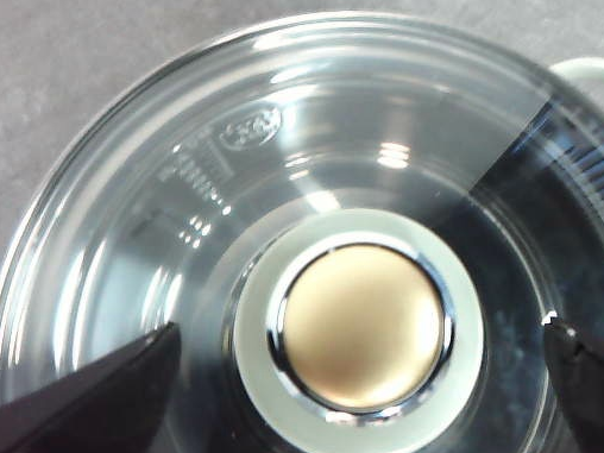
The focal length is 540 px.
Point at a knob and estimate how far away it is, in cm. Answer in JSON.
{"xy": [360, 325], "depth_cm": 14.1}
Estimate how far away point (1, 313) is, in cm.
17.9
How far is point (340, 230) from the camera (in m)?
0.152
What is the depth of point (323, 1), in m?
0.362
